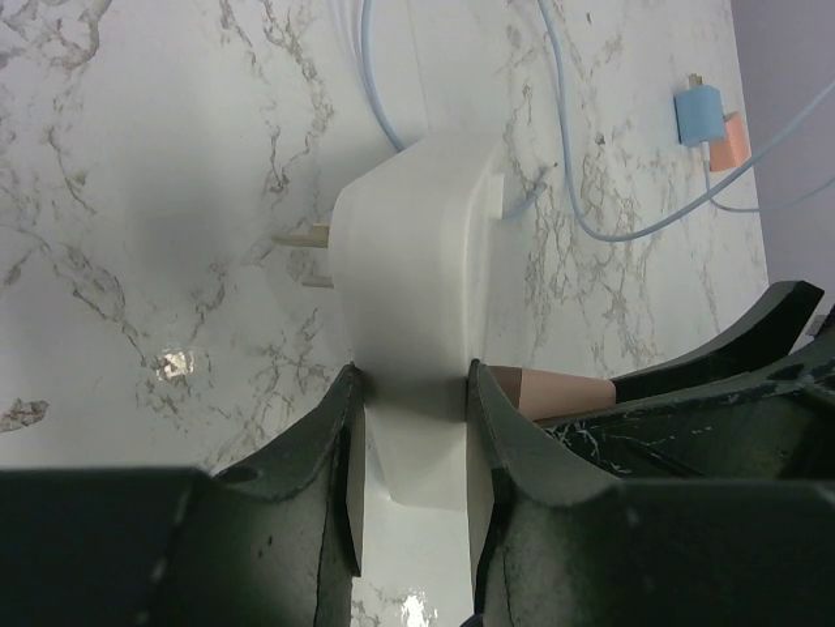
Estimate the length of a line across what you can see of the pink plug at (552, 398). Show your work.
True span ≈ 1.6 cm
Edges: (550, 419), (555, 372)
Span in pixels = sqrt((555 - 550)^2 + (419 - 372)^2) = 47 px
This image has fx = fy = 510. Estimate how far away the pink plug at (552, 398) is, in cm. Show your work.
Distance from the camera = focal length * true span / span in pixels = 510 * 1.6 / 47 = 17.4 cm
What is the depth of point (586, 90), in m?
0.336
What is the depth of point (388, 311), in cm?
11.8
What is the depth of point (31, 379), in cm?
13.2
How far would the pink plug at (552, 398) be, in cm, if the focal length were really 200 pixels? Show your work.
Distance from the camera = focal length * true span / span in pixels = 200 * 1.6 / 47 = 6.8 cm
